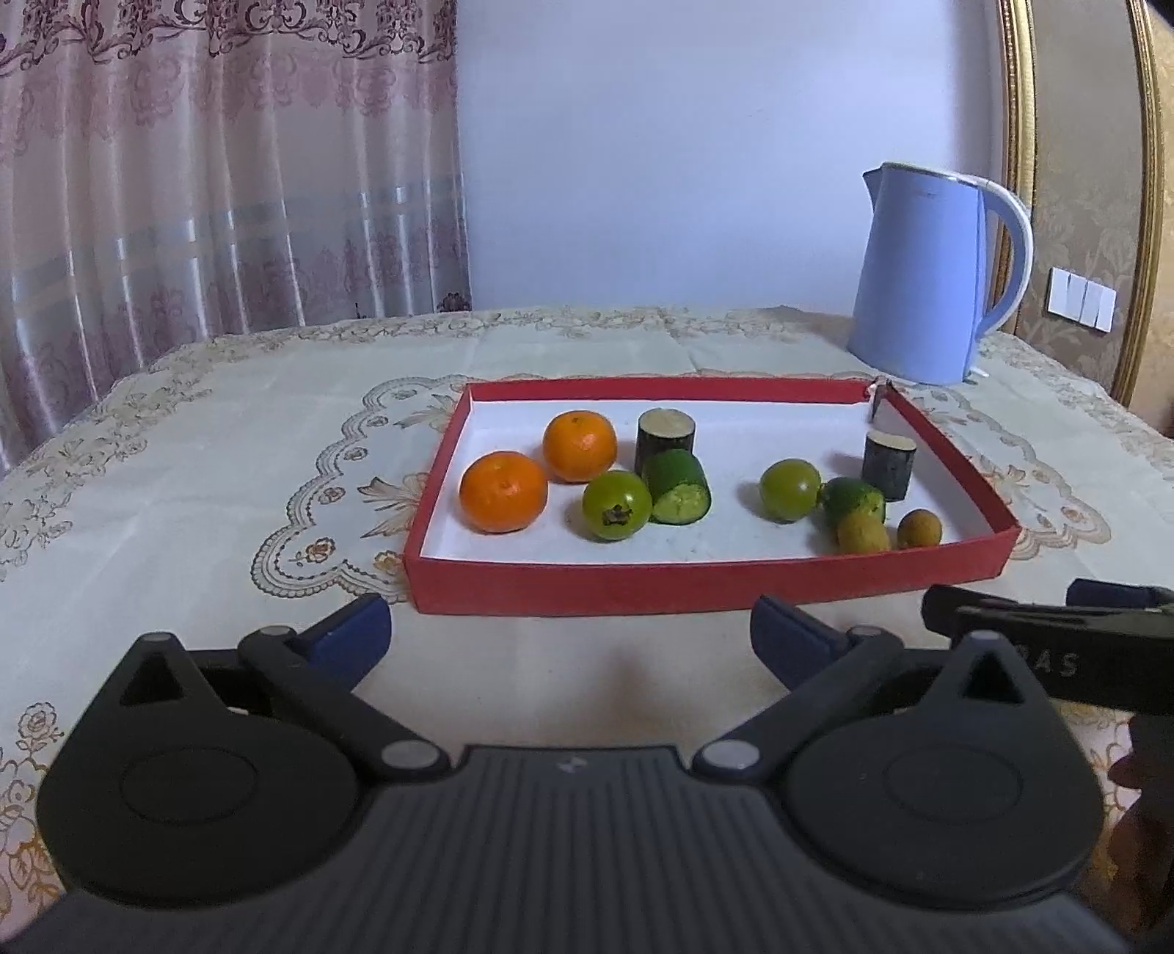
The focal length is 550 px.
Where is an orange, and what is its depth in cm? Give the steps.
Position in the image: (503, 485)
Endpoints: (458, 492), (547, 492)
Span in pixels = 547 - 458 = 89 px
True span ~ 4.5 cm
Depth = focal length * true span / span in pixels = 550 * 4.5 / 89 = 27.8 cm
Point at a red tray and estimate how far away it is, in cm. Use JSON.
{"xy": [548, 568], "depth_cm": 21.5}
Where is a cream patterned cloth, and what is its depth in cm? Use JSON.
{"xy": [246, 475], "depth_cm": 33.6}
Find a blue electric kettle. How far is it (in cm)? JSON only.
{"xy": [919, 312], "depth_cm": 46.9}
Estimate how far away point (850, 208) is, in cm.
93.8
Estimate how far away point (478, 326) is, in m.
0.603
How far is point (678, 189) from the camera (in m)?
1.062
